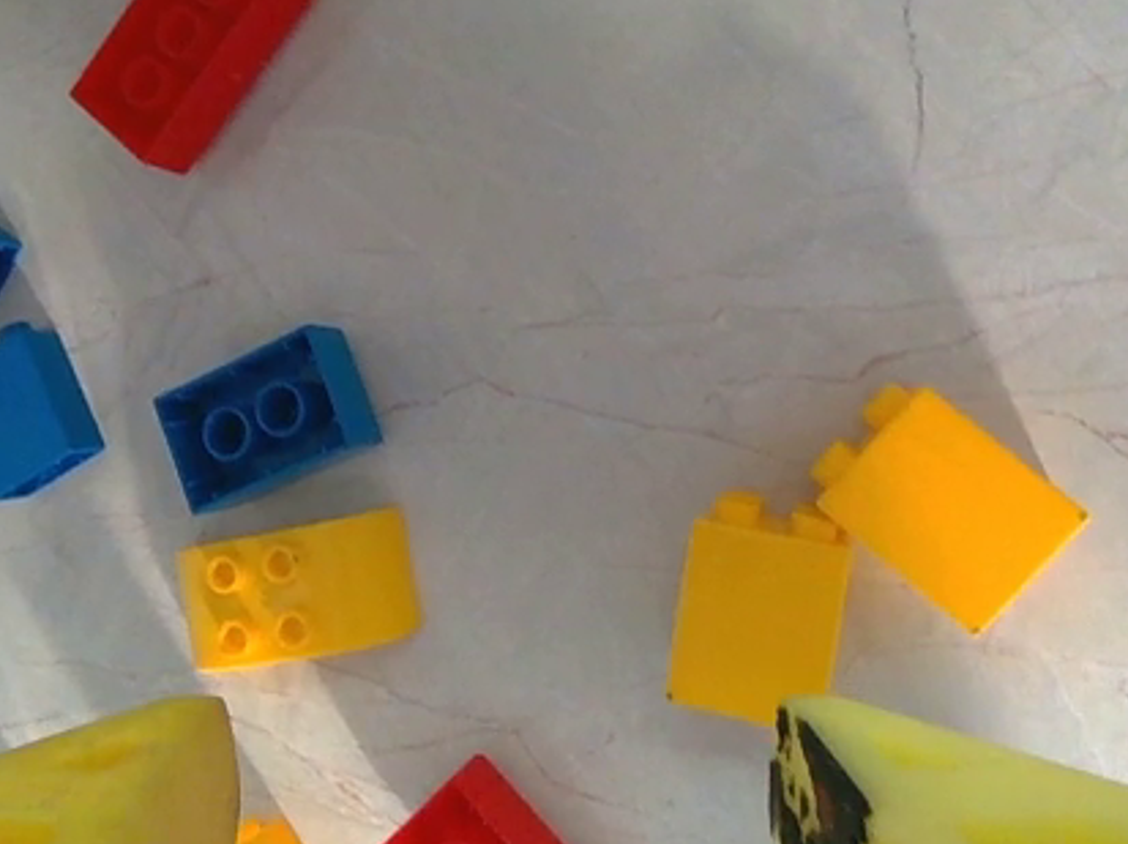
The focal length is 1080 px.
Please work out how wide the yellow lego near (929,493) is. Report lengths in cm. Return JSON.
=> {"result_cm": 3.8}
Please work out how wide the blue brick near (282,411) is. Report lengths in cm. Return JSON.
=> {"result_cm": 3.3}
the depth at the blue brick near (282,411)? Report lengths in cm. Return JSON.
=> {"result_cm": 26.7}
how long the blue brick near (282,411) in real life
Report lengths in cm. Return JSON.
=> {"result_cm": 5.2}
Let me check the distance from the yellow lego near (929,493) to the blue brick near (282,411). Report lengths in cm. Return JSON.
=> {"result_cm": 14.9}
